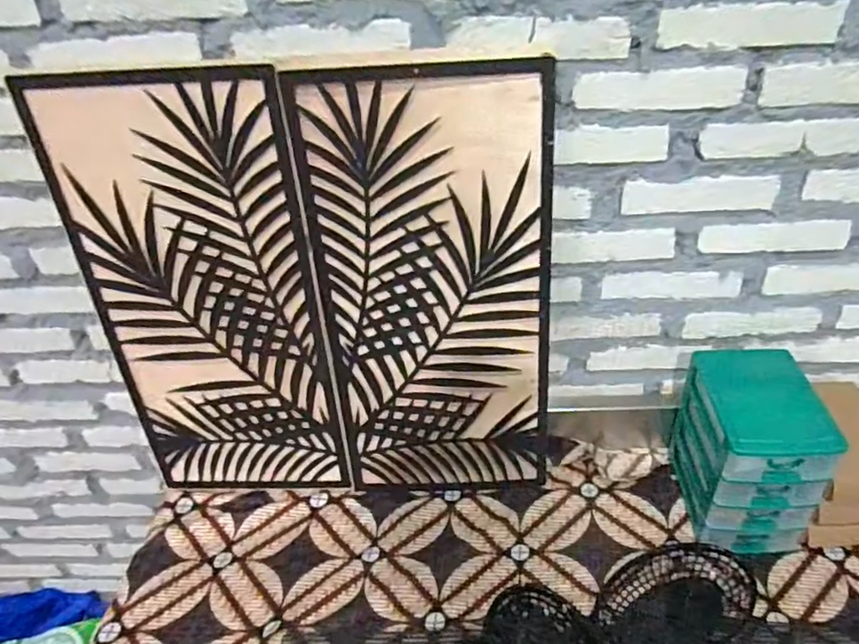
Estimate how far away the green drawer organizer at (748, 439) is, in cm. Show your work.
Edge pixels: (758, 350), (758, 555)
Physical size ≈ 27.8 cm
Size in pixels = 555 - 350 = 205 px
Focal length ≈ 590 px
Depth = focal length · physical size / size in pixels = 590 · 27.8 / 205 = 80.0 cm
